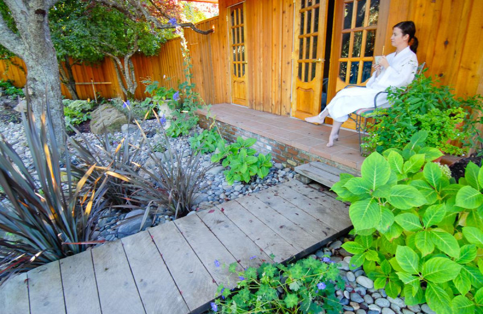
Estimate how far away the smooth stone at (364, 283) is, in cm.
137.9
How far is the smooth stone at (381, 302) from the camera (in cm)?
126.9
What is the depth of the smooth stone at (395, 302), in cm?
126.8
